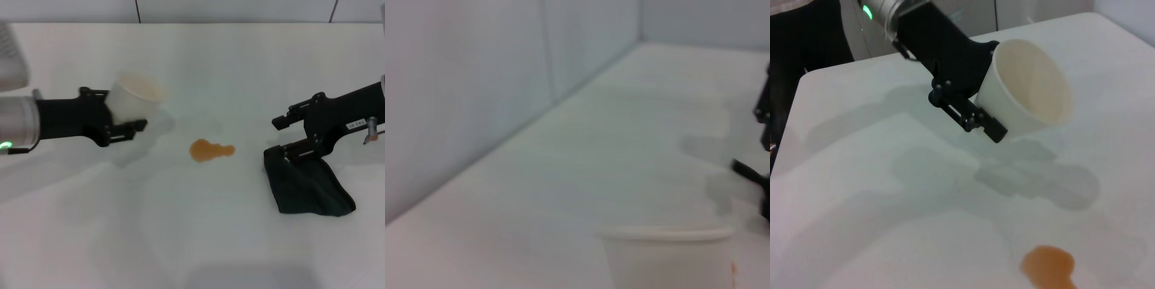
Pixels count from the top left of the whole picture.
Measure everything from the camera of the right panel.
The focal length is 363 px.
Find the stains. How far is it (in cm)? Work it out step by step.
Pixel: (1049, 265)
Edges: (1020, 267), (1074, 267)
Span in the image = 1074 - 1020 = 54 px
True span: about 4.7 cm
Distance = focal length * true span / span in the image = 363 * 4.7 / 54 = 31.6 cm
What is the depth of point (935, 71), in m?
0.330
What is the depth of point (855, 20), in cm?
151.9
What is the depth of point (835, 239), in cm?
37.9
